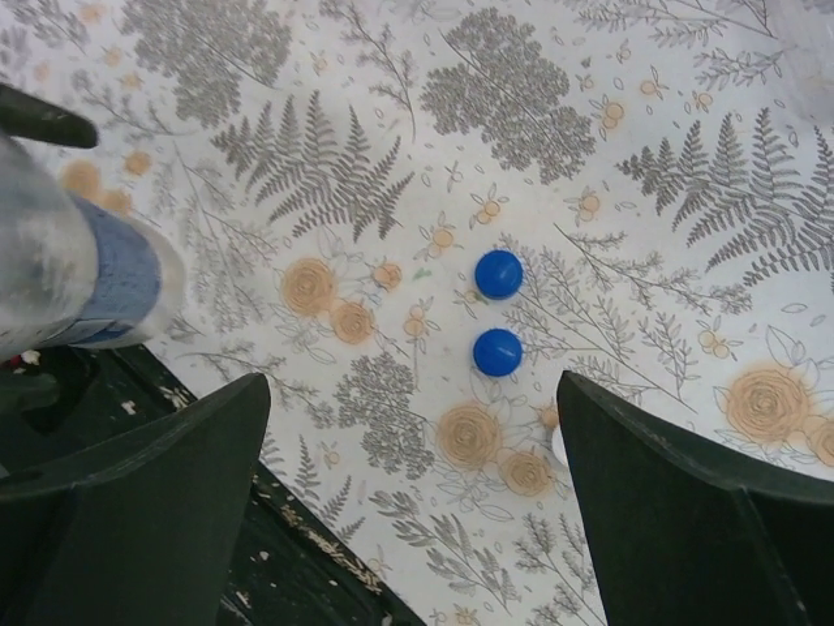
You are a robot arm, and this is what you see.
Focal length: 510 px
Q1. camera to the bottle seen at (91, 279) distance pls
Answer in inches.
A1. That's 5.2 in.

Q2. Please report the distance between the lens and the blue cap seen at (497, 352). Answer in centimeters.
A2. Around 31.1 cm.

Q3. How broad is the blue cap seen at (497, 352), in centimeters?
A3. Roughly 2.9 cm.

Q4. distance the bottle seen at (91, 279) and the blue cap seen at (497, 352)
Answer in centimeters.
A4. Best guess: 22.6 cm.

